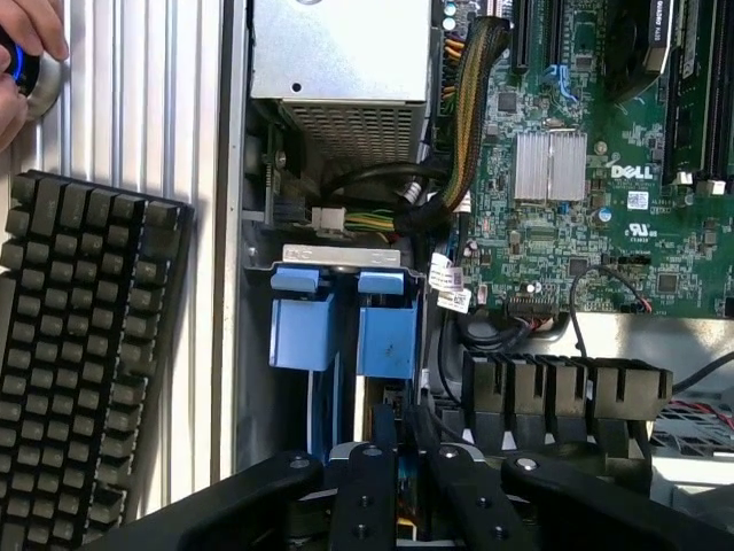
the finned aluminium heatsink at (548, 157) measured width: 4.4 cm
